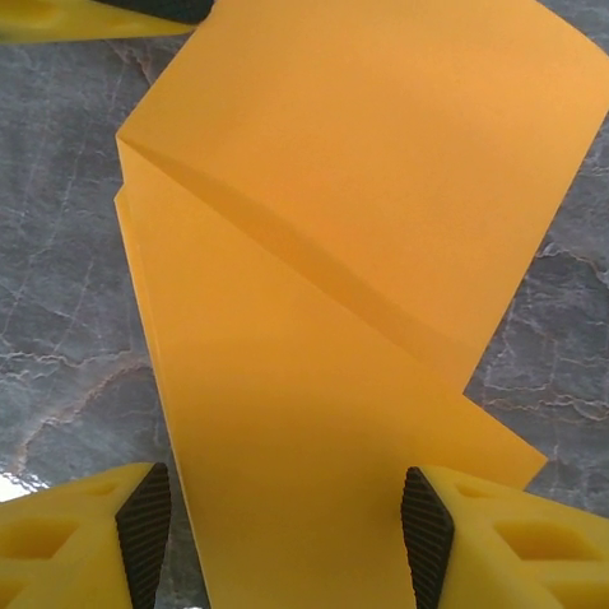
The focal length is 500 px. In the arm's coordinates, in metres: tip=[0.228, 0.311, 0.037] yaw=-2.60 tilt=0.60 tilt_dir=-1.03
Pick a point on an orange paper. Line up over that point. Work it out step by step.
Orange paper: at (349, 168)
Spot straight below the gripper: (287, 467)
Error right in the picture ≈ 0.016 m
Error up in the picture ≈ 0.071 m
Picture right, in the arm's axes = (cos(yaw), sin(yaw)) = (cos(-2.60), sin(-2.60)) = (-0.857, -0.516)
Picture up, in the arm's axes = (-sin(yaw), cos(yaw)) = (0.516, -0.857)
Move = error right × picture right + error up × picture up = 0.016 × (-0.857, -0.516) + 0.071 × (0.516, -0.857) = (0.023, -0.069) m
Target = tip + move = (0.228, 0.311) + (0.023, -0.069) = (0.251, 0.242) m
Distance to move = √(0.023² + (-0.069)²) = 0.073 m
Lined up already (within 0.02 m)? 0.073 ≥ 0.02, so no
